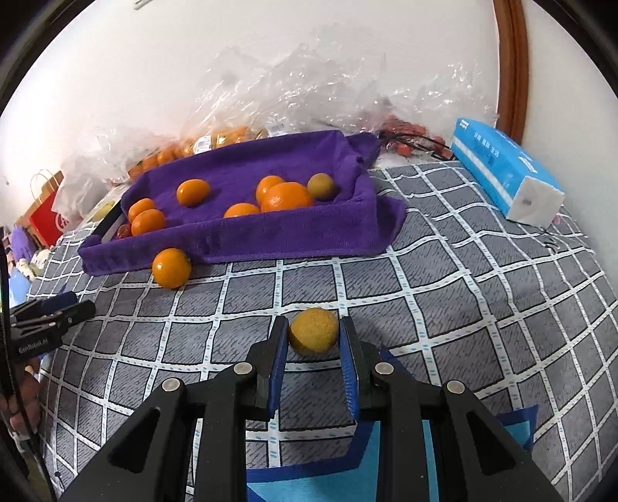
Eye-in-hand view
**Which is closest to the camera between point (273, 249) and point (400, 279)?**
Point (400, 279)

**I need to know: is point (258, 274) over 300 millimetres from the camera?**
No

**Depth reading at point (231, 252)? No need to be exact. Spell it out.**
One hundred seventy-seven millimetres

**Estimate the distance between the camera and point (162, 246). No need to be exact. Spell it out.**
One hundred seventy-three millimetres

